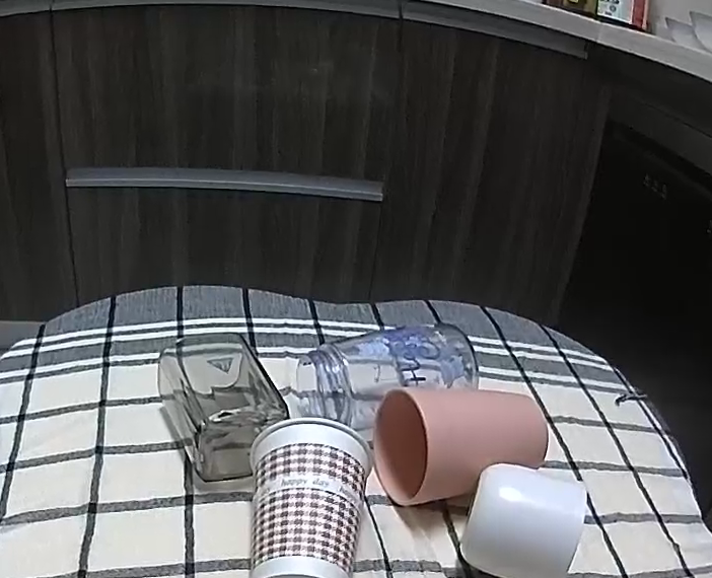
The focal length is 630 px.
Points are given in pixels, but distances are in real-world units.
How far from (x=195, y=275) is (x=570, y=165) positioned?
76.9 centimetres

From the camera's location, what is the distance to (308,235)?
1.18m

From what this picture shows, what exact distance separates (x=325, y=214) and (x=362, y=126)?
183 millimetres

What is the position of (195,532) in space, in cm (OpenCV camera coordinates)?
(-9.1, 14.2, 33.5)

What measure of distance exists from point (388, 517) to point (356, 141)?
0.84 meters

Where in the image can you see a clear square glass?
[220,401]

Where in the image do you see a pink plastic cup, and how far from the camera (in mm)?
[453, 442], 362 mm

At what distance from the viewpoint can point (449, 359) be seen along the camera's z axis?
43.6 cm

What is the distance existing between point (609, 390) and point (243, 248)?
787 millimetres

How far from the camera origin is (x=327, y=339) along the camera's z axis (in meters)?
0.55

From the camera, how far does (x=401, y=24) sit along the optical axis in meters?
1.02

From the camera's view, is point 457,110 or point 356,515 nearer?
point 356,515

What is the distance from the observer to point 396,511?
0.38m

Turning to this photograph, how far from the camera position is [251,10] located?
97.8 cm

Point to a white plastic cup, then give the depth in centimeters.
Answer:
(522,529), 31.9 centimeters

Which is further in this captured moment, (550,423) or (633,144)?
(633,144)

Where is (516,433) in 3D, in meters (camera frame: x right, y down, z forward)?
(0.107, 0.087, 0.388)

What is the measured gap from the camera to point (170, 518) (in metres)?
0.34

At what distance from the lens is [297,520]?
0.956 ft

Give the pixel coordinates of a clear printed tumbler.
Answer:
[387,370]
